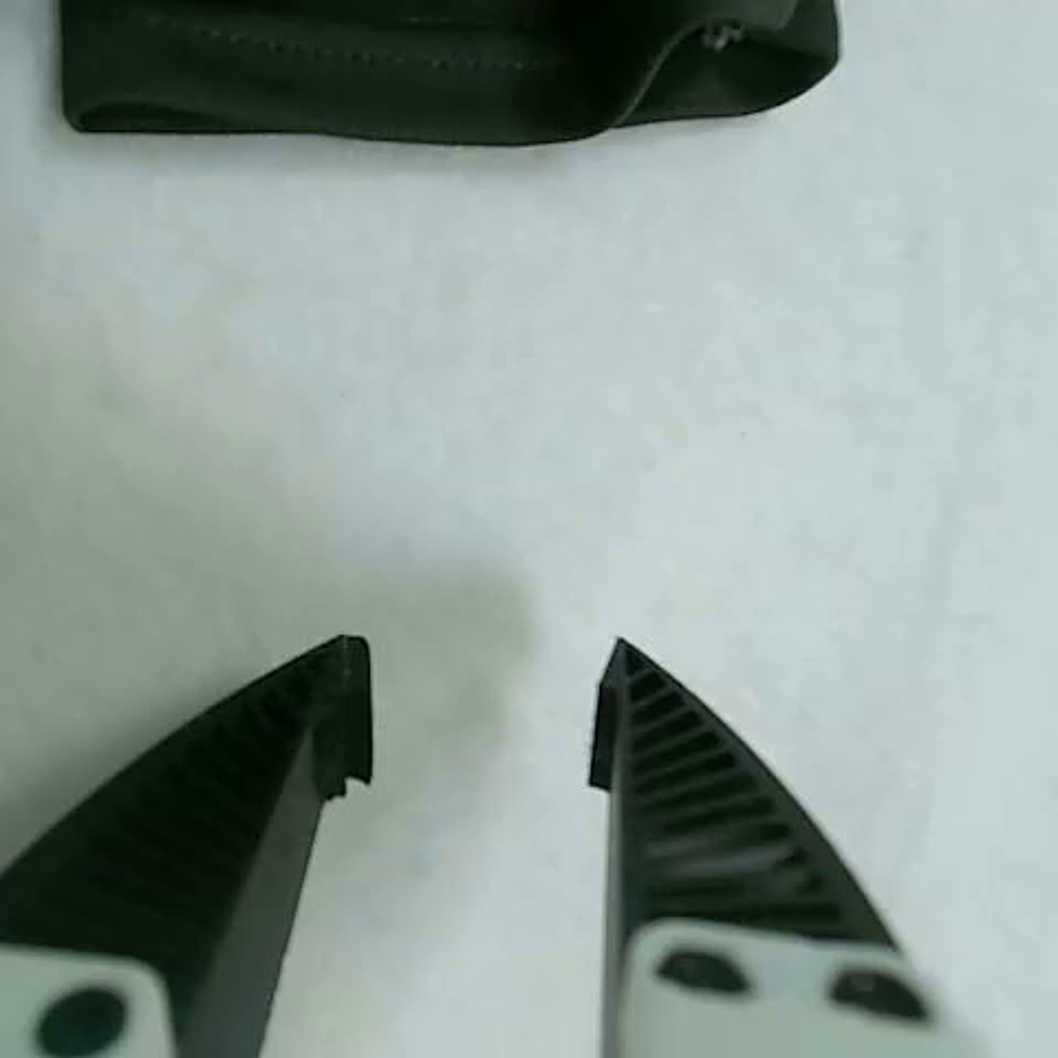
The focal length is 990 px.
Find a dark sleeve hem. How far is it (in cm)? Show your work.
Position in the image: (450, 67)
Edge pixels: (60, 72), (829, 72)
Size in the image = 829 - 60 = 769 px
True size ≈ 10.7 cm
Depth = focal length · true size / size in the image = 990 · 10.7 / 769 = 13.8 cm
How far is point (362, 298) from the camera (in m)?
0.138
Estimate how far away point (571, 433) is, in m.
0.141
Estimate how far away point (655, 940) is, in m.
0.079
